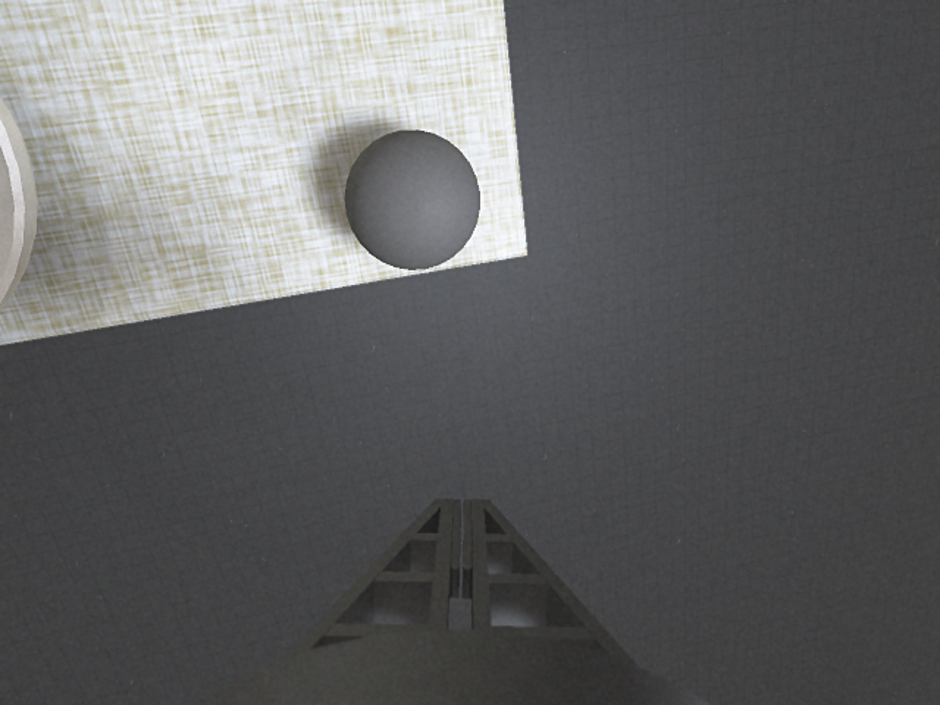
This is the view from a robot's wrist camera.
### How far across, left or right, is the spot at pixel [438, 116] from the jaws?
1.2cm to the left.

### Please give the horizontal and the vertical move that line up the jaws with the ball.
1.9cm to the left and 8.3cm up.

### In this wrist-cam shot, is the spot at pixel [13, 63] on the left or the right side of the fingers?
Left.

### In the gripper's camera frame: up or down to point at the spot at pixel [13, 63]?
Up.

### Which gripper-frame move puts the fingers right at the spot at pixel [445, 75]?
0.8cm to the left, 14.0cm up and 13.6cm forward.

